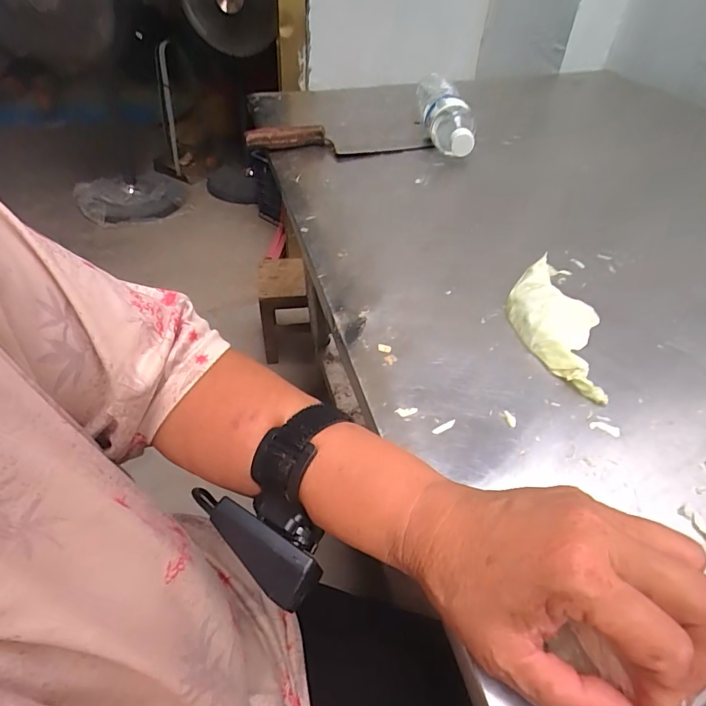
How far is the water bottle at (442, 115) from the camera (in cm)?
72.4
